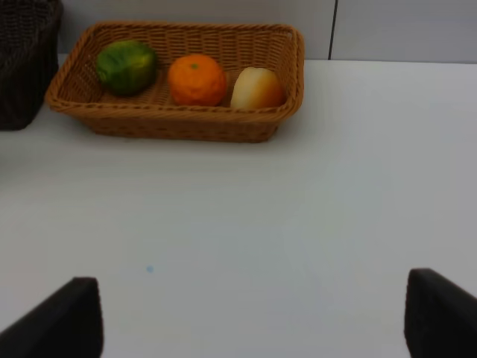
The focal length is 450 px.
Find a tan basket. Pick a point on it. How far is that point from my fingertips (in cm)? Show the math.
Where the fingertips would meet: at (254, 297), depth ~ 12.0 cm
Tan basket: at (179, 123), depth ~ 51.7 cm
Forward = object depth - fingertip depth = 51.7 - 12.0 = 39.7 cm
Right of the fingertips ~ -7.0 cm
Down from the fingertips ~ -9.9 cm
Straight-line distance = sqrt(forward**2 + right**2 + down**2) = sqrt(39.7**2 + (-7.0)**2 + (-9.9)**2) = 41.5 cm
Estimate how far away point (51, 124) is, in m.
0.596
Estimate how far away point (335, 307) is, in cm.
39.9
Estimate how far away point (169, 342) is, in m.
0.385
